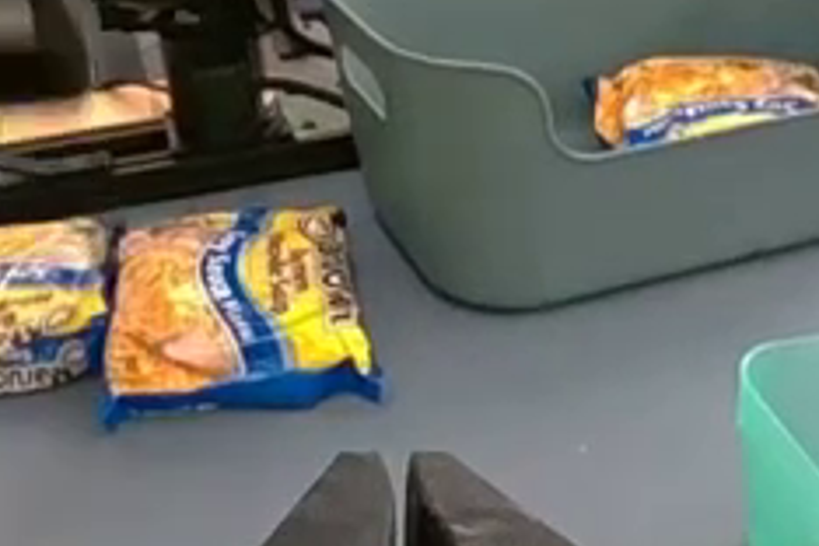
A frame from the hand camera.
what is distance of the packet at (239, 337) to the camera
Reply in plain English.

From the viewpoint of this photo, the packet at (239, 337) is 44.0 cm away.

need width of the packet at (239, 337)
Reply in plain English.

Side to side, the width of the packet at (239, 337) is about 9.7 cm.

